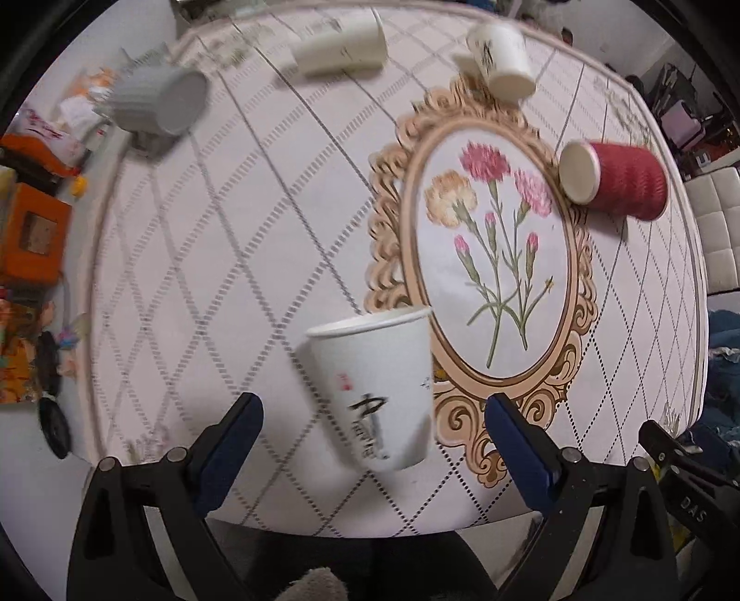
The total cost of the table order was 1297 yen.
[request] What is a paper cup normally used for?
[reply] It is normally used for holding drinks.
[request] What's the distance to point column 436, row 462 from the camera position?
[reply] About 8.2 inches
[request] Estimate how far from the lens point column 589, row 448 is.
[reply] About 8.4 inches
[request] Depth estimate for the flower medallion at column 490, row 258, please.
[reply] About 8.7 inches
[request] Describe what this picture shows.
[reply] A gripper reaches over a table with a diamond-patterned, floral cover, where several white, grey and red cups are placed, most of them lying on their sides.
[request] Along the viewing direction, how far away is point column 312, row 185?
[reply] About 8.6 inches
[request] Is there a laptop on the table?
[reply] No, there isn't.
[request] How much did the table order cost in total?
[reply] The table order cost 1297 yen in total.
